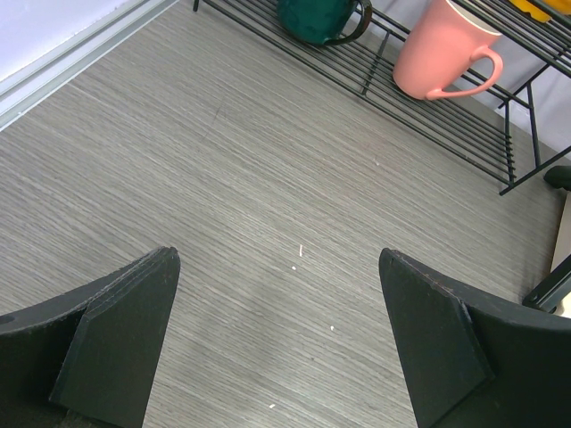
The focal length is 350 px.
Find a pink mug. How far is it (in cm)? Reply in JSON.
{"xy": [449, 39], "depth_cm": 35.0}
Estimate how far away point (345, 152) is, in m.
0.362
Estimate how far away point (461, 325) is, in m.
0.087
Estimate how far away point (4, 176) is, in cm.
24.1
